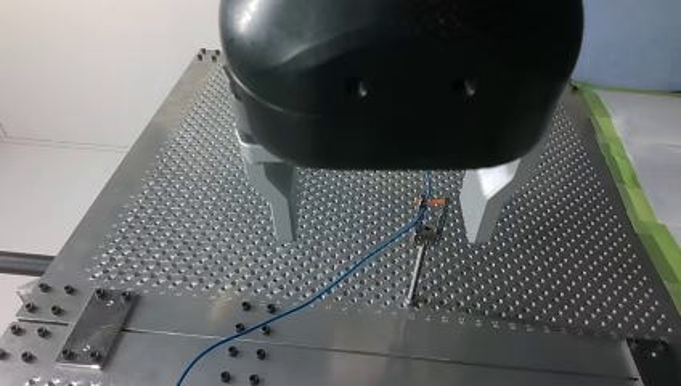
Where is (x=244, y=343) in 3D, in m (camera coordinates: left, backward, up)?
(0.113, -0.544, -0.150)

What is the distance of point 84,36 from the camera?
1.592 m

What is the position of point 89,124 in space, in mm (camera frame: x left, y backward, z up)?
(962, -1835, 313)

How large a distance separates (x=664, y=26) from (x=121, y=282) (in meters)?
1.119

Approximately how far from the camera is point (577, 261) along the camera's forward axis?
665mm

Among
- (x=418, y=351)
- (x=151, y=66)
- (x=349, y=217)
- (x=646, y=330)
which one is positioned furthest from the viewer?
(x=151, y=66)

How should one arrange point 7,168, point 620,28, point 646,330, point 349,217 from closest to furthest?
point 646,330 < point 349,217 < point 620,28 < point 7,168

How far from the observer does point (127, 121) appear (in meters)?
1.807

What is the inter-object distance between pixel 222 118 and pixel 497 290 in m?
0.561

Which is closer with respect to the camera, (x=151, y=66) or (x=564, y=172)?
(x=564, y=172)

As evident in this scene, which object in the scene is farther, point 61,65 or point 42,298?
point 61,65

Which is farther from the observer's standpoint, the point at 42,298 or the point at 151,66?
the point at 151,66

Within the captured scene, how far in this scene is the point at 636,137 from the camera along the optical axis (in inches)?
35.86

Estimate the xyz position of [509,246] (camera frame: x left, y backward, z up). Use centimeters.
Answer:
(-22.7, -67.7, -5.3)

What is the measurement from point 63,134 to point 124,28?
57.1 centimetres

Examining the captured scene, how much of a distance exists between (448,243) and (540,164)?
10.56 inches

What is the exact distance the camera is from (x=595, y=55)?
1.049m

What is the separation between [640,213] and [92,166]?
1.777 metres

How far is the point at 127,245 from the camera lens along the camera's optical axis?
64.5 centimetres

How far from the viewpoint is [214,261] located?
0.632 meters

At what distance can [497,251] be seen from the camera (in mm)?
669

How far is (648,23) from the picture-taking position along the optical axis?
3.286 feet

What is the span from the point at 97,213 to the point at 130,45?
3.669 feet
